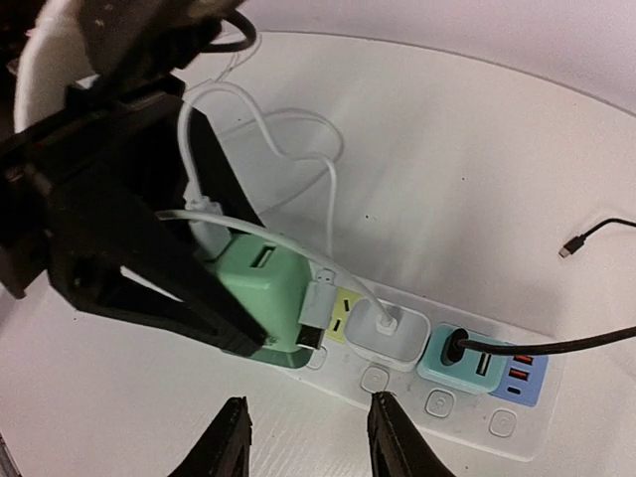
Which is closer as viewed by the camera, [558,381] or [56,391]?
[558,381]

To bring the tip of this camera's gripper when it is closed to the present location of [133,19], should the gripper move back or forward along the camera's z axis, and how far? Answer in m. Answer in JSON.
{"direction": "back", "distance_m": 0.037}

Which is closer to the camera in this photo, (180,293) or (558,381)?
(180,293)

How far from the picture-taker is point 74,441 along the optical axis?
24.2 centimetres

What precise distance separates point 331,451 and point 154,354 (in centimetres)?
17.0

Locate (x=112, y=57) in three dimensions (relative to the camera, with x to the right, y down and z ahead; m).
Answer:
(-0.047, -0.043, 0.064)

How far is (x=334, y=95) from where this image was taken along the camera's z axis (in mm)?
358

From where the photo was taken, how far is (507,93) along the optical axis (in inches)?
11.91

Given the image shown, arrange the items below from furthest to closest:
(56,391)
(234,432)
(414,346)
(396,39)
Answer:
(396,39) > (56,391) > (414,346) > (234,432)

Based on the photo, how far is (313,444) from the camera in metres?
0.206

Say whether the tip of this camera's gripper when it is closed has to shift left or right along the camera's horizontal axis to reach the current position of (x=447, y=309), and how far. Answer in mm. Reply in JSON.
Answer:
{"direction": "right", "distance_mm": 86}

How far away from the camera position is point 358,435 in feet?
0.663

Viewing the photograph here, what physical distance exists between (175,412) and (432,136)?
33.3 centimetres

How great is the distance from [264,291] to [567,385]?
0.224 meters

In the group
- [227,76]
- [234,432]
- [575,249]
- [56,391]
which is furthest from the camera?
[227,76]

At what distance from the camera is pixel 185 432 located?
0.750 feet

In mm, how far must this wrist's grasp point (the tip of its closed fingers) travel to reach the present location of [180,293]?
53

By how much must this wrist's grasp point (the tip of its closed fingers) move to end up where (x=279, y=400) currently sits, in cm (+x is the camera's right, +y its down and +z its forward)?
(-2.2, 6.4, 13.3)

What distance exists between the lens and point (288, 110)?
0.363 metres

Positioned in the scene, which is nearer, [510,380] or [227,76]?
[510,380]

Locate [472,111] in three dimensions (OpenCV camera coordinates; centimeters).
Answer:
(16.3, -12.8, 30.2)

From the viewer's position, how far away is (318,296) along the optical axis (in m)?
0.109

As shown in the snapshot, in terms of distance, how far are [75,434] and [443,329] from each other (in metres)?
0.347

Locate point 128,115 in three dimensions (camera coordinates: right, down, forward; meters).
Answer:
(-0.064, -0.043, 0.103)

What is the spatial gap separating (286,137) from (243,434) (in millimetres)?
302

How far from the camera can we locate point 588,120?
26.1 centimetres

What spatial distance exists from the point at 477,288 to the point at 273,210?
0.602ft
